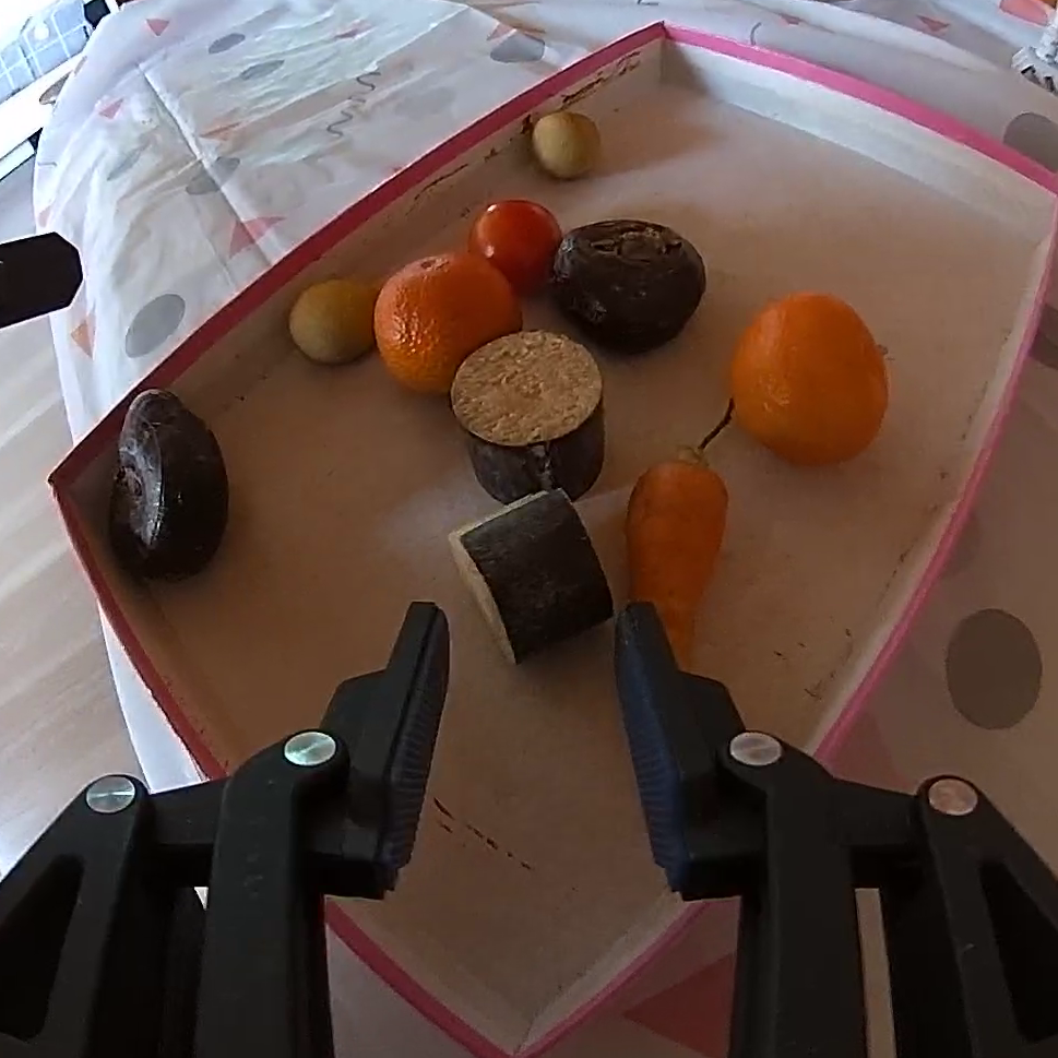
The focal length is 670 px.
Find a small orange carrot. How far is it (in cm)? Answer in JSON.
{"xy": [677, 538], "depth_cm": 13.8}
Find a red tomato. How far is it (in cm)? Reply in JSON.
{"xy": [515, 240], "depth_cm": 18.9}
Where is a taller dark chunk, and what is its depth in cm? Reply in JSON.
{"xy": [530, 413], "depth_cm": 14.9}
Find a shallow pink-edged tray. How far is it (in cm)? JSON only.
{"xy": [928, 566], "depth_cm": 11.6}
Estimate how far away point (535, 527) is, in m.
0.131
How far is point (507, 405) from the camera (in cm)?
15.2
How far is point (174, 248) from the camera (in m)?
0.261
